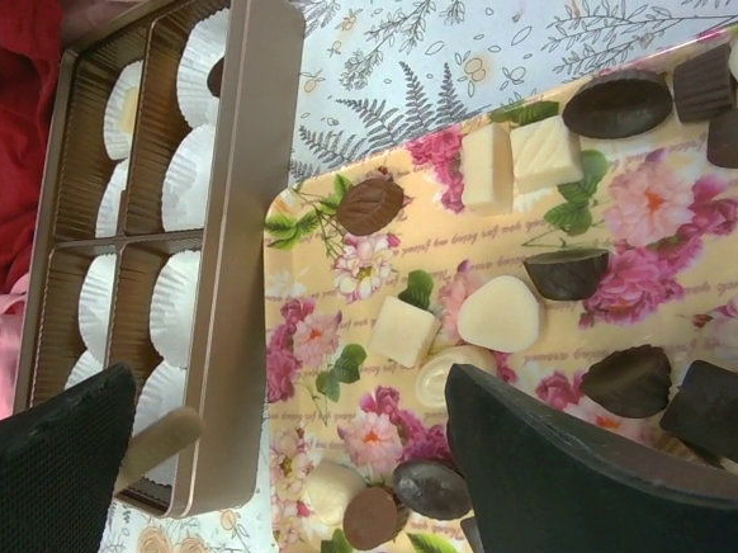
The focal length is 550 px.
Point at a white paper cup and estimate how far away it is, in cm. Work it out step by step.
Position in the image: (121, 110)
Edge pixels: (114, 159), (126, 66)
Size in pixels = sqrt((126 - 114)^2 + (159 - 66)^2) = 94 px
True size ≈ 7.6 cm
Distance from the camera = focal length * true size / size in pixels = 550 * 7.6 / 94 = 44.5 cm
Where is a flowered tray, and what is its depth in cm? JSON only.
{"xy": [710, 292], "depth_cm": 19.6}
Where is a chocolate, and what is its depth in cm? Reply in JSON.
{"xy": [725, 409], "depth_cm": 17.6}
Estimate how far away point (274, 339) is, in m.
0.314
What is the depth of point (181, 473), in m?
0.287
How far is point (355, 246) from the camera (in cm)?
29.9
